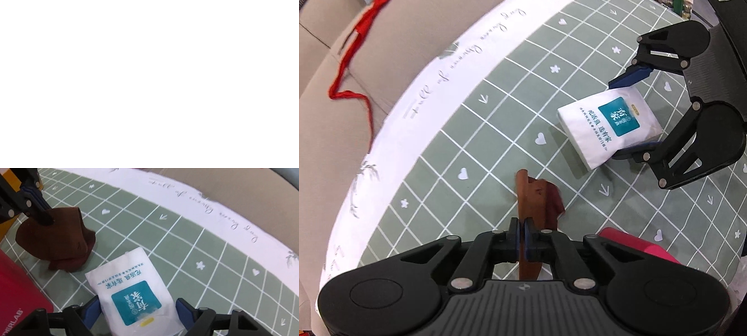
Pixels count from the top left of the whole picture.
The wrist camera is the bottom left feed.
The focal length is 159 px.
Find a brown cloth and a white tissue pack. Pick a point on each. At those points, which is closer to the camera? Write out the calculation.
Brown cloth: pixel (57, 238), depth ≈ 18.2 cm
White tissue pack: pixel (129, 295), depth ≈ 13.5 cm
Compare the depths: 13.5 < 18.2
Closer: white tissue pack
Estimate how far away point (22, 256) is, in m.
0.230
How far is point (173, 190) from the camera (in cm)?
31.1
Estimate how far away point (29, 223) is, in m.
0.158
